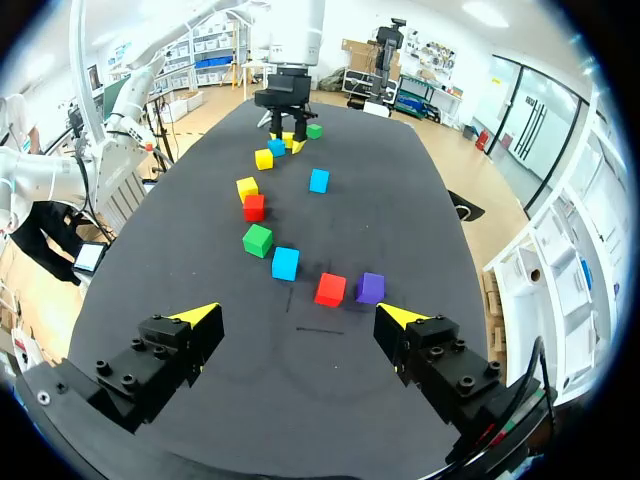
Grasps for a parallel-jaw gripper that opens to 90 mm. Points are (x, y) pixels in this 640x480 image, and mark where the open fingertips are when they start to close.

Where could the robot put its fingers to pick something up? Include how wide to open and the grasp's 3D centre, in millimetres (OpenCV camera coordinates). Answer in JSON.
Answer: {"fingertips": [[349, 288], [386, 293]], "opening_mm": 51, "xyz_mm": [79, 76, 261]}

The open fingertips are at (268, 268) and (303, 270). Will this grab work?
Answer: Yes

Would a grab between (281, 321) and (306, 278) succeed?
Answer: No

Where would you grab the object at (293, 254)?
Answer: [[267, 264], [305, 271]]

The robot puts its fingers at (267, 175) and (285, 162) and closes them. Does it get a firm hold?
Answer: No

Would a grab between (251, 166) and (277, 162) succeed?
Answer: Yes

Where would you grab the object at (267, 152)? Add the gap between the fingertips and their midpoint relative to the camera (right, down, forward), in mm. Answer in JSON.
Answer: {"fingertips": [[251, 164], [277, 161]], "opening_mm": 54, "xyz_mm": [-89, -148, 418]}

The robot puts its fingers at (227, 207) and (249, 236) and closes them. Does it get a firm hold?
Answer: No

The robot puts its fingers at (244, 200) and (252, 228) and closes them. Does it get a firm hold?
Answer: Yes

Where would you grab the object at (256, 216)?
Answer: [[239, 212], [271, 211]]

